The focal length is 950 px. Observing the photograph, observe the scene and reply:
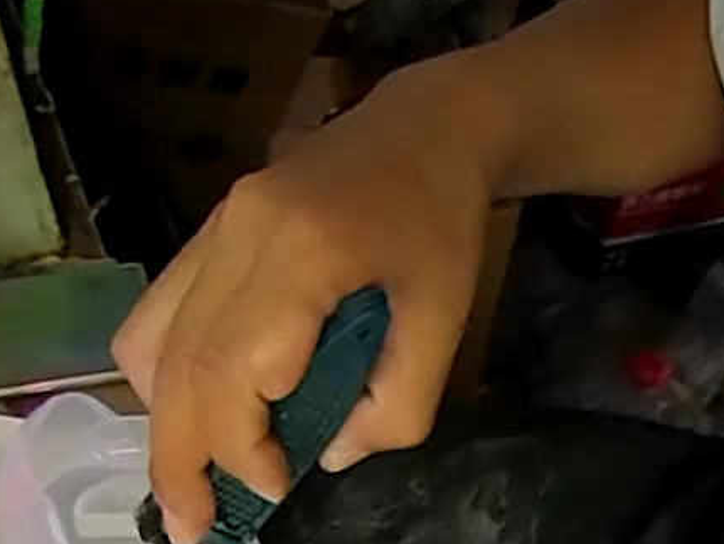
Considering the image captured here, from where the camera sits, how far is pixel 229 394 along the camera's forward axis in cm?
25.3

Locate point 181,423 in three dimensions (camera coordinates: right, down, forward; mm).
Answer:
(-52, 44, 275)

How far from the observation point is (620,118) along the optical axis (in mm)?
387

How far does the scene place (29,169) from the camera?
45.5cm

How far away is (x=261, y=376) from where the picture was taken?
0.251 m

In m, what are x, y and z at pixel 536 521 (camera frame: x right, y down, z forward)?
(0.086, 0.124, 0.463)

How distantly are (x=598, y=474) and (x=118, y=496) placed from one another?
0.251 m

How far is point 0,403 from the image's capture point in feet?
1.397

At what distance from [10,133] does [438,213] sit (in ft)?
0.784

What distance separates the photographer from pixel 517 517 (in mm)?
465

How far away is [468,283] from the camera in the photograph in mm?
294

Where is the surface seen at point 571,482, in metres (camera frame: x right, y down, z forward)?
(0.108, 0.109, 0.482)

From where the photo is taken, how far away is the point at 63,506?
1.203ft

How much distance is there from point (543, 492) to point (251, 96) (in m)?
0.544

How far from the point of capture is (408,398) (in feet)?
0.939
